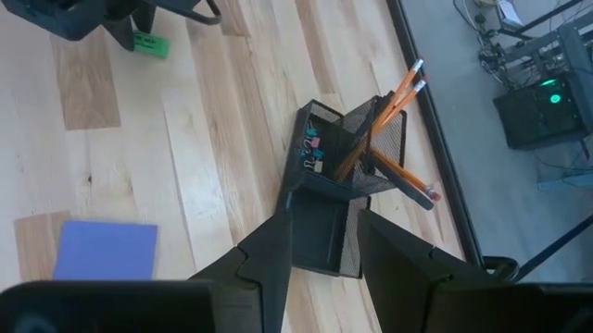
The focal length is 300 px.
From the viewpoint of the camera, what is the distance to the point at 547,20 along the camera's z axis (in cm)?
268.9

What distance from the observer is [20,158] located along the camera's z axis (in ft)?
0.847

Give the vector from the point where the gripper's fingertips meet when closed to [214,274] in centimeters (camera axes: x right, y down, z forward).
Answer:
(-2.8, 0.3, -4.8)

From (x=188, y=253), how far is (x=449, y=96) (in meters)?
2.328

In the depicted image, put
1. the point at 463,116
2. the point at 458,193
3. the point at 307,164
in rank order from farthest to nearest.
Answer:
the point at 463,116 → the point at 458,193 → the point at 307,164

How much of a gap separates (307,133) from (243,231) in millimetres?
154

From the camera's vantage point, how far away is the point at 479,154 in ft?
7.236

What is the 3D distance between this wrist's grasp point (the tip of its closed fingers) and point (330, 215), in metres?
0.301

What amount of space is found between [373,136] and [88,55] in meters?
0.322

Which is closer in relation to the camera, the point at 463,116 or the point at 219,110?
the point at 219,110

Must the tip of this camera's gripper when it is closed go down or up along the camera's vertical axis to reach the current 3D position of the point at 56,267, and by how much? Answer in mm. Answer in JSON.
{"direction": "down", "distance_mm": 65}

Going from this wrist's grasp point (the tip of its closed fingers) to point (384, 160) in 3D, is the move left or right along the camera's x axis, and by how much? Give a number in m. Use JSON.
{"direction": "right", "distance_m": 0.093}

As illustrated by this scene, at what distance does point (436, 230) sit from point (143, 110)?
1.559ft

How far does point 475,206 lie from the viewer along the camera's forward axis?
203.7 centimetres

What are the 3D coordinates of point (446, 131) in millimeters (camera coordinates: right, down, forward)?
(1022, -254, 2065)

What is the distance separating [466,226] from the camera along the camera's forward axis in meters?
0.535

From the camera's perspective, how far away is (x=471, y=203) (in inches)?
79.30

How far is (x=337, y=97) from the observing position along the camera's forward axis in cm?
46.5

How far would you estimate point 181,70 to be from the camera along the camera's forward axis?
1.143ft

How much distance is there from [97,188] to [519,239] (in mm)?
2712

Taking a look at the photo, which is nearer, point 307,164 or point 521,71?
point 307,164

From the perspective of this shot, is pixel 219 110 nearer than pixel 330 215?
Yes

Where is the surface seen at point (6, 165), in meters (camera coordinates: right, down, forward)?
(-0.246, -0.003, 0.253)

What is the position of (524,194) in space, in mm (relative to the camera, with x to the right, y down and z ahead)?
(1840, 212, 2417)

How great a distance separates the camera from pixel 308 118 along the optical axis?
1.256 ft

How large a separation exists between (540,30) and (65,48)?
3634 millimetres

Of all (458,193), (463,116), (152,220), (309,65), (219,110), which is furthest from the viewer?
(463,116)
